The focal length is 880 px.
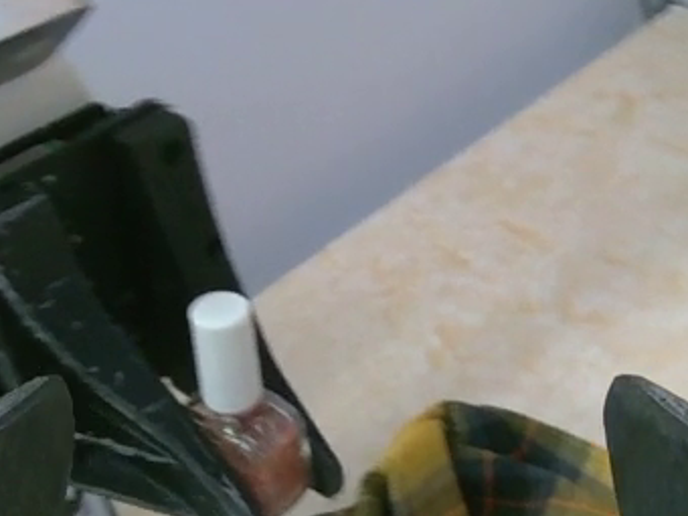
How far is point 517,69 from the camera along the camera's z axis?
0.91m

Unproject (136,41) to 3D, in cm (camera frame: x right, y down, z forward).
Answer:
(-17.2, -18.0, 73.5)

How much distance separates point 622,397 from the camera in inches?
5.39

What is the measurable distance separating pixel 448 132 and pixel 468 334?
0.33 metres

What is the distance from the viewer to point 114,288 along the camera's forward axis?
264mm

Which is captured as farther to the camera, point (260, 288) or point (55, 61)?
point (260, 288)

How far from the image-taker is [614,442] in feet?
0.46

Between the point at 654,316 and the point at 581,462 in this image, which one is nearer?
the point at 581,462

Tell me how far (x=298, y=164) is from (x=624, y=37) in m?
0.40

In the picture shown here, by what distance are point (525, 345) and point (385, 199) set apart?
1.075 feet

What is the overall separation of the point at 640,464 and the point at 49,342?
0.16 m

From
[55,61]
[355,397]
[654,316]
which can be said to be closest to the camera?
[55,61]

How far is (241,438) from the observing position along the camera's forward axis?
0.24 metres

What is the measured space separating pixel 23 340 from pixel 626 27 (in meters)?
0.86

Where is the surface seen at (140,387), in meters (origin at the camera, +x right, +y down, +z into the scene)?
(-0.055, 0.035, 0.238)

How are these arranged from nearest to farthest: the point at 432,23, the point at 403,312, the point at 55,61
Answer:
the point at 55,61
the point at 403,312
the point at 432,23

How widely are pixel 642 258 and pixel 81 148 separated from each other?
471 mm

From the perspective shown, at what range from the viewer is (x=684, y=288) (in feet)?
1.89

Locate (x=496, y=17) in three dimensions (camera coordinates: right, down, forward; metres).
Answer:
(0.153, -0.240, 0.874)

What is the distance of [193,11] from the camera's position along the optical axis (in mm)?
746

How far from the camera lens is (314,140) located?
0.83 metres

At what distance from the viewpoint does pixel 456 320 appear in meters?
0.65

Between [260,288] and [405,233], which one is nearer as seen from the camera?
[405,233]
